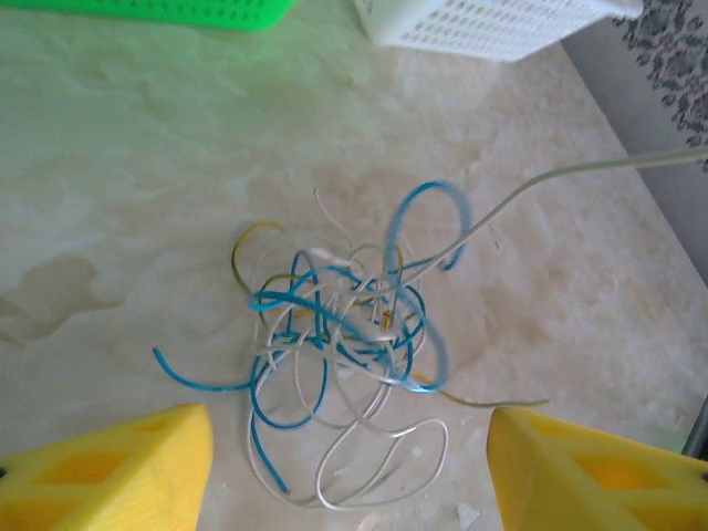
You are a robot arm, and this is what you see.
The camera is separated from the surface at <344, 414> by 8.1 in.
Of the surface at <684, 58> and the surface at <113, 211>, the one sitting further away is the surface at <684, 58>.
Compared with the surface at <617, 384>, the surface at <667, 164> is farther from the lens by 8.5 in.
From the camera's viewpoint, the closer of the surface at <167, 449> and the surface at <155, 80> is the surface at <167, 449>.
